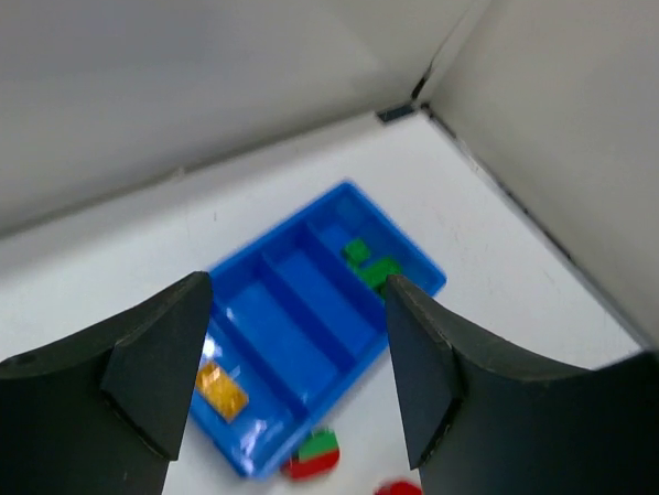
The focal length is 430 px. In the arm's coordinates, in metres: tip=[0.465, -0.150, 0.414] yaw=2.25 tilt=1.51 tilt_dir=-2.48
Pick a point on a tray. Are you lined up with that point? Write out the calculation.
Tray: pixel (295, 330)
Going straight down, the gripper lands at: (194, 457)
Offset right in the image ≈ 0.105 m
Offset up in the image ≈ 0.153 m
Image right, in the arm's axes = (cos(yaw), sin(yaw)) = (cos(2.25), sin(2.25)) = (-0.628, 0.778)
Image up, in the arm's axes = (-sin(yaw), cos(yaw)) = (-0.778, -0.628)
Move = offset right × image right + offset up × image up = 0.105 × (-0.628, 0.778) + 0.153 × (-0.778, -0.628) = (-0.185, -0.014) m
Goal = tip + move = (0.465, -0.150) + (-0.185, -0.014) = (0.280, -0.164) m
Length of the move = √((-0.185)² + (-0.014)²) = 0.186 m
Lined up (within 0.02 m)? 0.186 ≥ 0.02, so no
